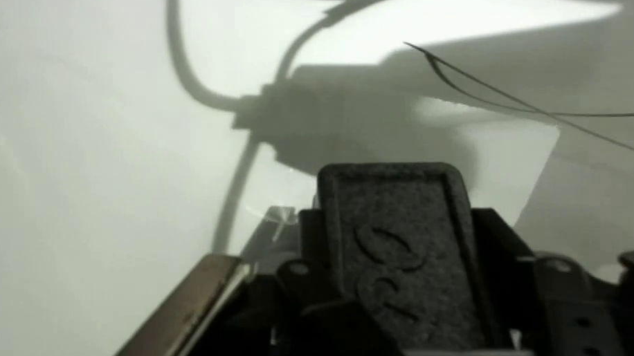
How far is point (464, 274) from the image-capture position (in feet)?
0.502

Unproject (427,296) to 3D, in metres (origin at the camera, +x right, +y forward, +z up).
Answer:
(0.032, 0.148, -0.035)

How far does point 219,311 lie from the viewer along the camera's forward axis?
107 mm

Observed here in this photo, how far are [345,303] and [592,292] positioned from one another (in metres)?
0.058

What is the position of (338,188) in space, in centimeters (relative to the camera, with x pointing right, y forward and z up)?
(0.7, 16.9, -0.3)

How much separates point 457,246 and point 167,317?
0.309ft

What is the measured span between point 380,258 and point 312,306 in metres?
0.057

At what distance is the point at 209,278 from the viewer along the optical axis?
0.115 meters

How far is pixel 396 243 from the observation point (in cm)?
16.0

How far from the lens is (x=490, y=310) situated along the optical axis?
14.2 cm

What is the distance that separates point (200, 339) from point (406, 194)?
0.092 meters

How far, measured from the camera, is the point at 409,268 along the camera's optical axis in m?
0.154

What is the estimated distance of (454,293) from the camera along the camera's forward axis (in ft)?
0.488

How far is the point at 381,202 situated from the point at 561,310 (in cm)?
7.4

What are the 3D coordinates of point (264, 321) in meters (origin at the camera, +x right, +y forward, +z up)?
(-0.012, 0.114, -0.033)

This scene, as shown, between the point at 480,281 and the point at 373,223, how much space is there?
0.037m

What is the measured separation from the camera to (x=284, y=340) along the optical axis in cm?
12.0

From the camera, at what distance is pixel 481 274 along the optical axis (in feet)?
0.492
